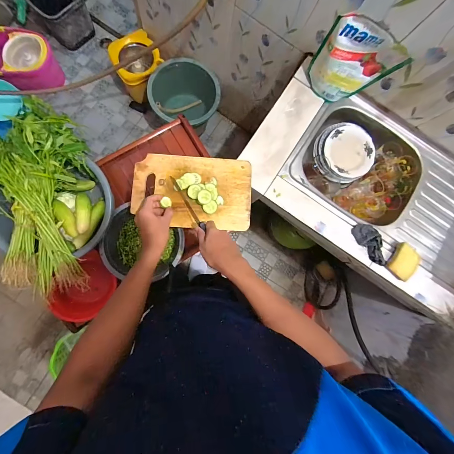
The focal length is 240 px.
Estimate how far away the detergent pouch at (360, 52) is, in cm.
67.5
